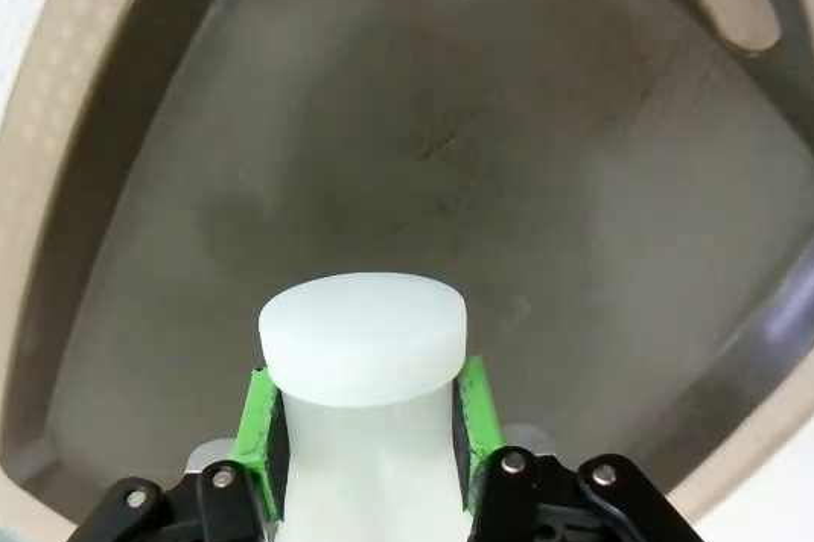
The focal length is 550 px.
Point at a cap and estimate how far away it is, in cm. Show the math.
Location: (361, 334)
Endpoints: (260, 340), (466, 340)
Span in the image = 466 - 260 = 206 px
Physical span: about 5.0 cm
Distance from the camera = focal length * physical span / span in the image = 550 * 5.0 / 206 = 13.3 cm
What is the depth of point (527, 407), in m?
0.230
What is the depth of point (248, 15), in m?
0.173
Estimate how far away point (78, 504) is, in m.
0.276
